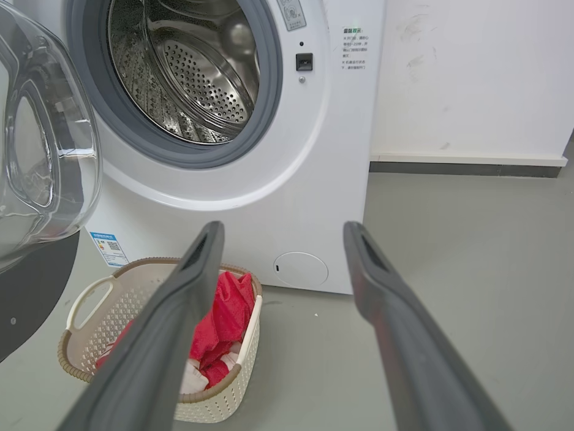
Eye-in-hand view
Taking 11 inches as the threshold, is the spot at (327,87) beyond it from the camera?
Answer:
Yes.
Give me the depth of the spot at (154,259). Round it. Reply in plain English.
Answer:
Roughly 23 inches.
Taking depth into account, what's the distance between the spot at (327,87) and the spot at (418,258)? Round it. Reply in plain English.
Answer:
They're about 21 inches apart.
